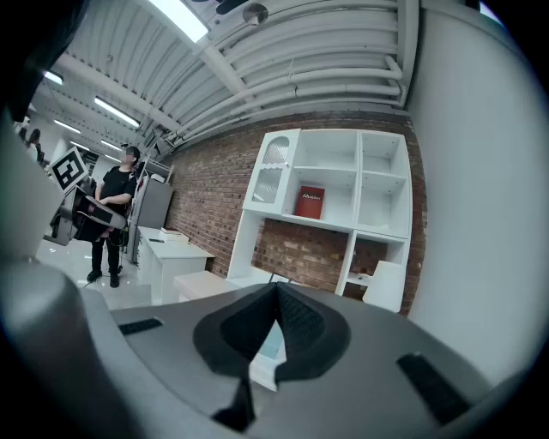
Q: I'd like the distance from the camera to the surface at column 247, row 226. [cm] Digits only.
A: 95.3
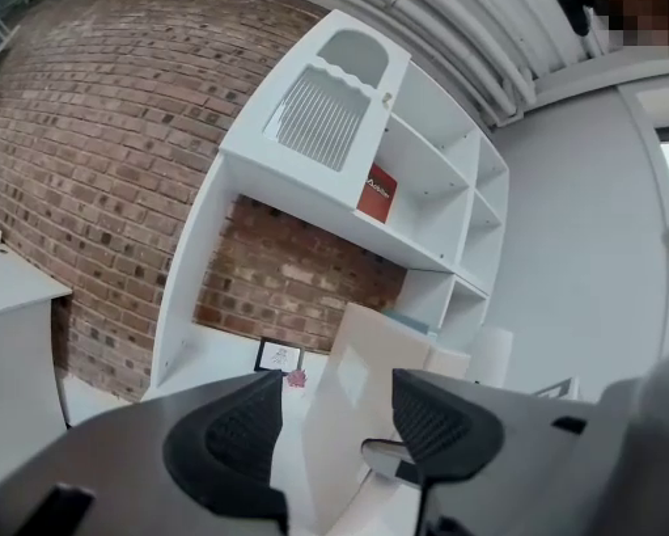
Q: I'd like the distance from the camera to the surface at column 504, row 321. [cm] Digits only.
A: 82.0
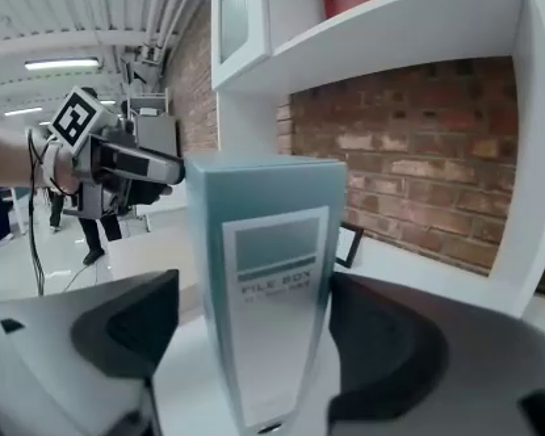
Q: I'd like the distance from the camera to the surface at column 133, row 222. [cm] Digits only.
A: 261.8
